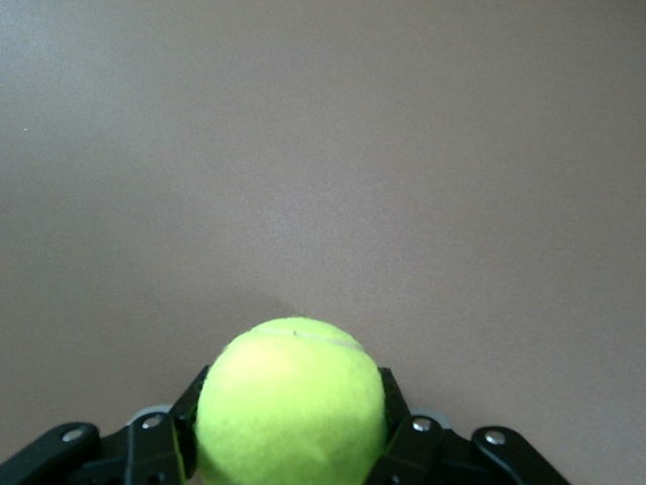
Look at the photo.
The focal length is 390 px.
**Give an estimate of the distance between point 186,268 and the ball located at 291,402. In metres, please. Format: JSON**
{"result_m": 0.098}

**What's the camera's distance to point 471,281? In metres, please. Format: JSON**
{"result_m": 0.173}

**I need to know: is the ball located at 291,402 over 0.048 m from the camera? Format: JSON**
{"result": true}

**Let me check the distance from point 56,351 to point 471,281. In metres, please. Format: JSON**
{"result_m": 0.193}

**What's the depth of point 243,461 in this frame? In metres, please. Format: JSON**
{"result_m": 0.106}

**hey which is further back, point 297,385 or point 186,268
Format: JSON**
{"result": "point 186,268"}

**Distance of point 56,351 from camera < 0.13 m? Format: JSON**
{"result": false}

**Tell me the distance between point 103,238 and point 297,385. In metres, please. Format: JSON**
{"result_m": 0.136}

